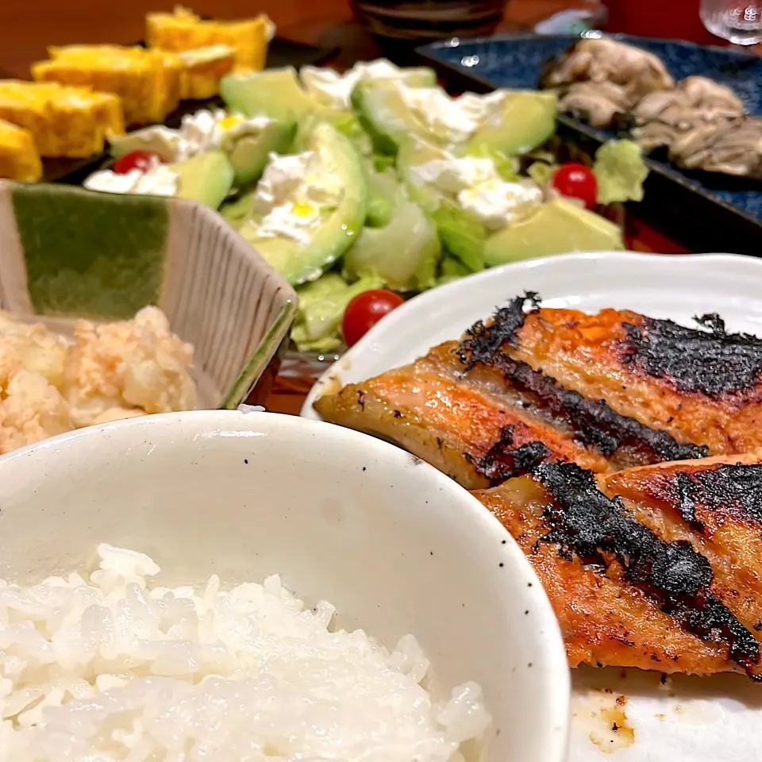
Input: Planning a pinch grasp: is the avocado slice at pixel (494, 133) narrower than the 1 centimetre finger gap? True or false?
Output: false
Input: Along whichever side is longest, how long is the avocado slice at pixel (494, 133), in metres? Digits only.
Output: 0.091
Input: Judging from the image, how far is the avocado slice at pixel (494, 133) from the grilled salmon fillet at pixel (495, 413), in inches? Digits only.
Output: 9.0
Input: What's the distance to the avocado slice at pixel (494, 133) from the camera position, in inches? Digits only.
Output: 21.1
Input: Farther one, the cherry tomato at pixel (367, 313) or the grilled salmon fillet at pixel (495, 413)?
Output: cherry tomato
